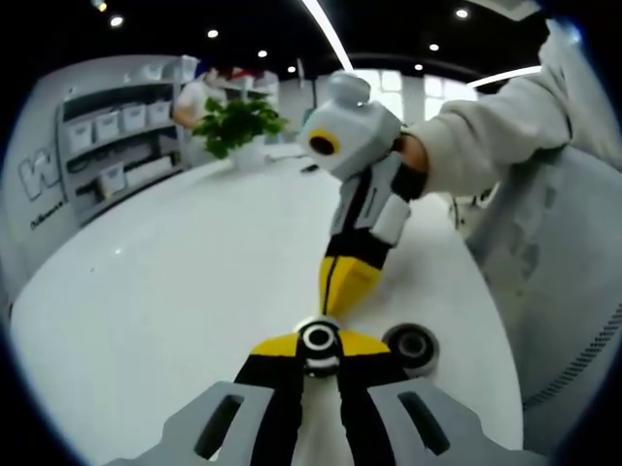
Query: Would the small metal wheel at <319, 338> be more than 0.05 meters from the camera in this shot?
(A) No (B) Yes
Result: B
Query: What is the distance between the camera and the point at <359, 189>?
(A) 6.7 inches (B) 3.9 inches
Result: A
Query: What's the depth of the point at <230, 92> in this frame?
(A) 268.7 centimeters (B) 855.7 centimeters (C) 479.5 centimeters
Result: A
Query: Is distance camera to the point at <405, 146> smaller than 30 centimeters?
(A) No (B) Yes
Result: B
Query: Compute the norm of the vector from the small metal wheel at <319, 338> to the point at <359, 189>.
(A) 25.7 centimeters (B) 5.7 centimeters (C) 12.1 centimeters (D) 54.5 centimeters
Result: C
